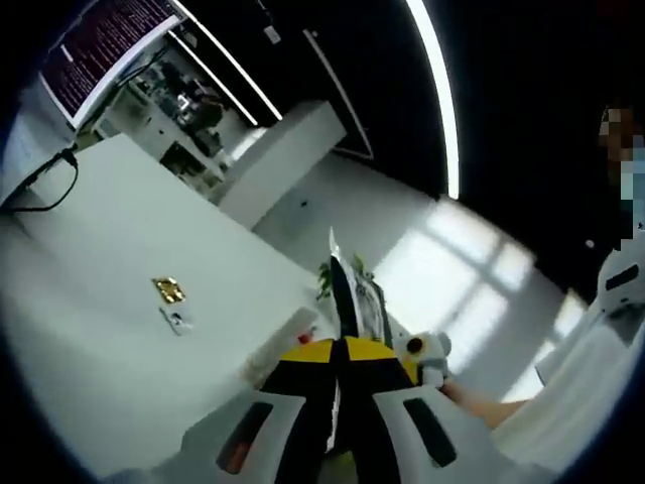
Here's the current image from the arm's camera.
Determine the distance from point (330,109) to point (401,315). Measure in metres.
~3.072 m
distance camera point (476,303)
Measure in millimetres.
~1990 mm
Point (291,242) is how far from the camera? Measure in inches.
~137.5 in
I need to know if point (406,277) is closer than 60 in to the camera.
No
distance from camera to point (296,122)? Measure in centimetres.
~278.3 cm
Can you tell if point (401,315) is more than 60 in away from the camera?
Yes
